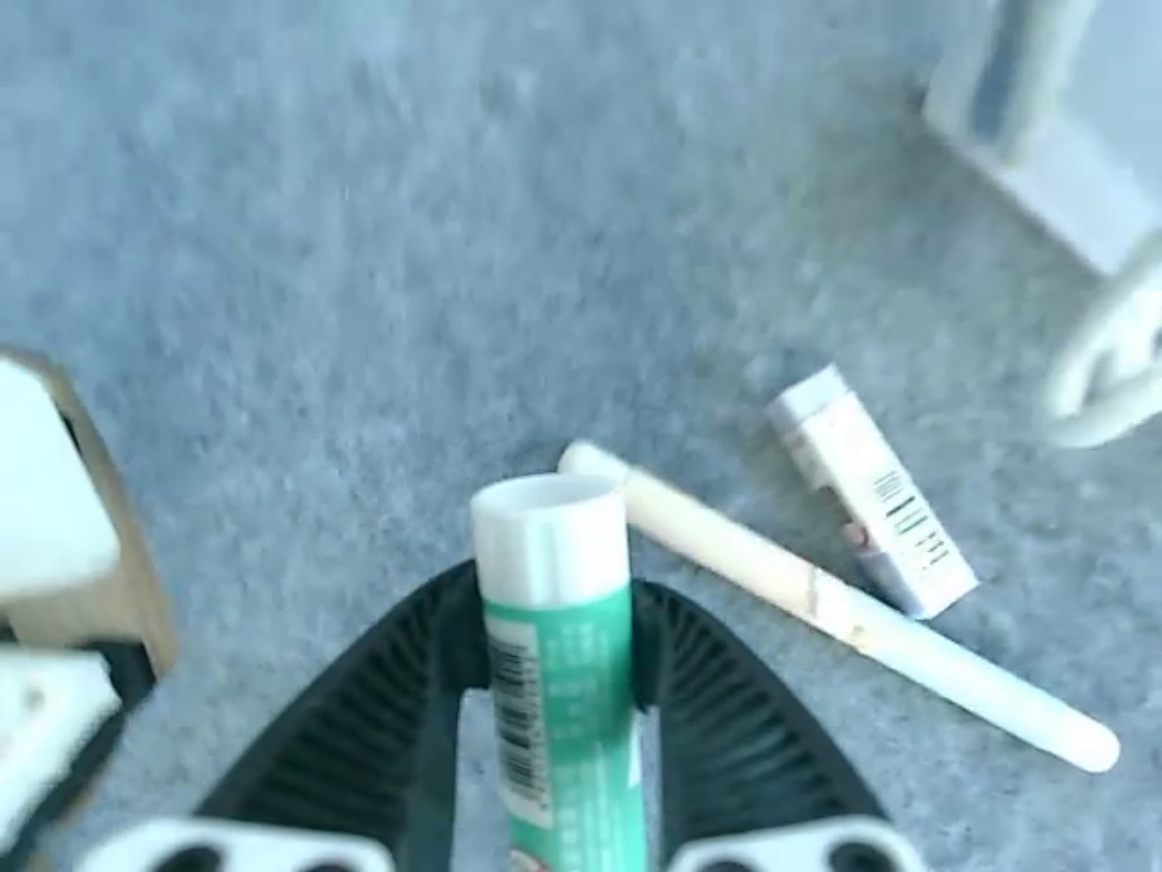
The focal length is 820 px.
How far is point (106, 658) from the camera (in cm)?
17.3
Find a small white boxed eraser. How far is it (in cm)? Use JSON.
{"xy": [872, 493], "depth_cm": 18.3}
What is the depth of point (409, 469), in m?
0.191
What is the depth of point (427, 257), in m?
0.203
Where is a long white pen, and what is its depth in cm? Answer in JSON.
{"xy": [836, 609], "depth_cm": 18.3}
